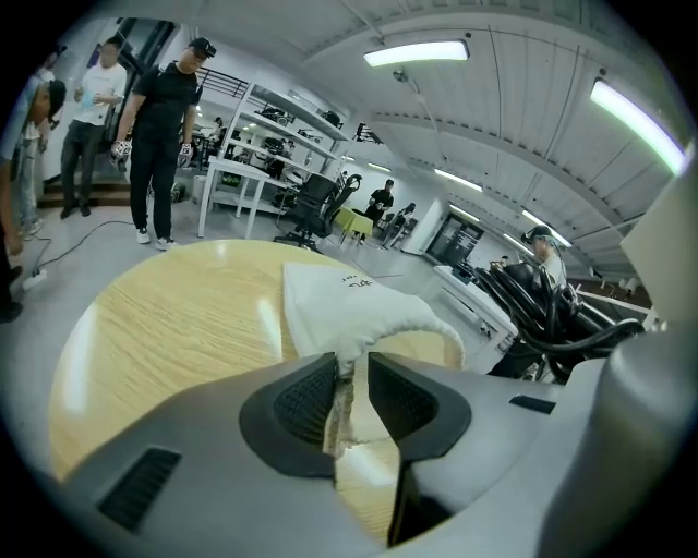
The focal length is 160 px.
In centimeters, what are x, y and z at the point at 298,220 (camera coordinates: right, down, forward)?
(-57.2, -60.8, 175.9)

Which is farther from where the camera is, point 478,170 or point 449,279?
point 478,170

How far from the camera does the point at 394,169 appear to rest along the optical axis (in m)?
5.277

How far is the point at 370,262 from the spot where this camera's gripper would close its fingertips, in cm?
320.8

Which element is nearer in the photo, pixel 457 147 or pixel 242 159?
pixel 457 147

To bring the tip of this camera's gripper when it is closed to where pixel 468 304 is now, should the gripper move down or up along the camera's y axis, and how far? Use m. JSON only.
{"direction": "down", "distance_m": 0.110}

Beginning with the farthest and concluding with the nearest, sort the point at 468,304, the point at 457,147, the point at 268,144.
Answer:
1. the point at 457,147
2. the point at 268,144
3. the point at 468,304

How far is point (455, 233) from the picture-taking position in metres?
5.554

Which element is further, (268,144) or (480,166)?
(480,166)

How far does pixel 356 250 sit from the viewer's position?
350.0 cm

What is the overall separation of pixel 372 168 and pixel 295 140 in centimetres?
411.8

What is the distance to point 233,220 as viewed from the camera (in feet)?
6.474

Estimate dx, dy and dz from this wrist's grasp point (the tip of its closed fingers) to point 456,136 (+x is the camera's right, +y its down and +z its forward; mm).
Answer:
(1822, -2419, 1917)

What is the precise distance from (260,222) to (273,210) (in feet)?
1.270

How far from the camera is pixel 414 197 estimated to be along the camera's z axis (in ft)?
17.215

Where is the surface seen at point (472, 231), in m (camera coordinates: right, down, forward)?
(4.587, -1.609, 5.210)

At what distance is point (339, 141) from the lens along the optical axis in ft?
9.414

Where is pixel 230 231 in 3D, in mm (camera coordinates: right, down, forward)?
(-1424, -520, 1705)

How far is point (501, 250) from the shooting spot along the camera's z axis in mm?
4691

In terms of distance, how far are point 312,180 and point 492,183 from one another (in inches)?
163.05

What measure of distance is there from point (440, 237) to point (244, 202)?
6.334 meters

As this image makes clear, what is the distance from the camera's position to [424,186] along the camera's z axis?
500.4 centimetres

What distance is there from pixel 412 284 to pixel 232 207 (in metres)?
3.657

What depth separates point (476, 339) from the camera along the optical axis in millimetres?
854

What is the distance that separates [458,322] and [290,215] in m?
1.878

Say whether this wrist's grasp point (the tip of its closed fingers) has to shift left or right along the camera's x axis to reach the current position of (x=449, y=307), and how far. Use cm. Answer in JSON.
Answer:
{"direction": "right", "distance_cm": 73.7}

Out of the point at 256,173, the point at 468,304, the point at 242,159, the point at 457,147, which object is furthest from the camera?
the point at 242,159
